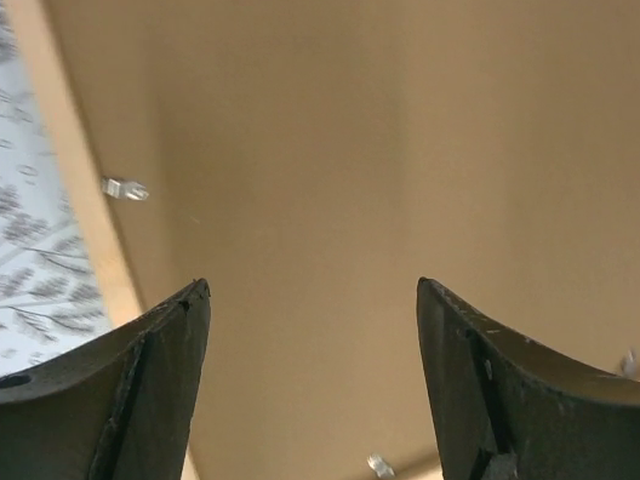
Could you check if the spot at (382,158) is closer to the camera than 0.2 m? no
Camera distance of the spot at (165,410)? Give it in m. Roughly 0.104 m.
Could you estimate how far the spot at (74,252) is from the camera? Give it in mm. Estimated at 235 mm.
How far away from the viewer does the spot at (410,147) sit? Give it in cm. The spot at (410,147) sits about 26.1 cm away.
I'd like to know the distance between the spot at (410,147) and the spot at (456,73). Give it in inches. Roughly 1.9 in in a straight line.
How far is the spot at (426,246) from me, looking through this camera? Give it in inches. That's 10.8 in.
